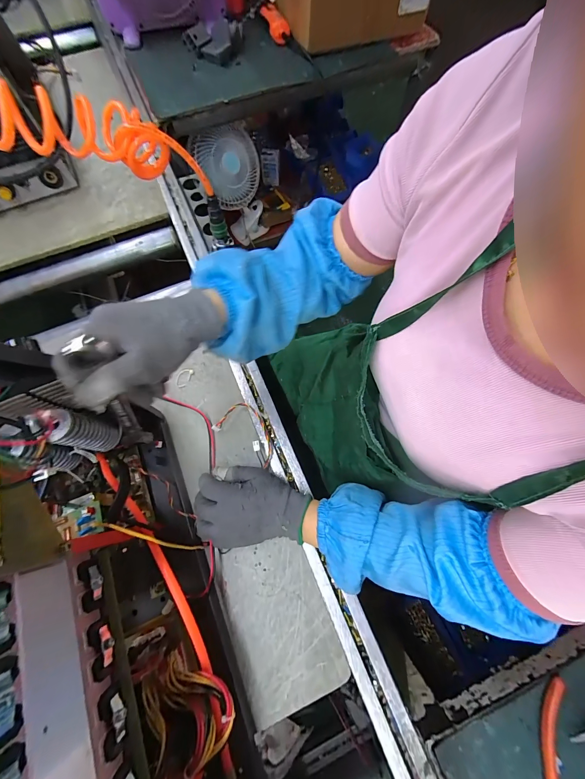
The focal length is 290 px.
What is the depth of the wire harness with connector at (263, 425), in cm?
43.3
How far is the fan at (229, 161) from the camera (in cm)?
81.9
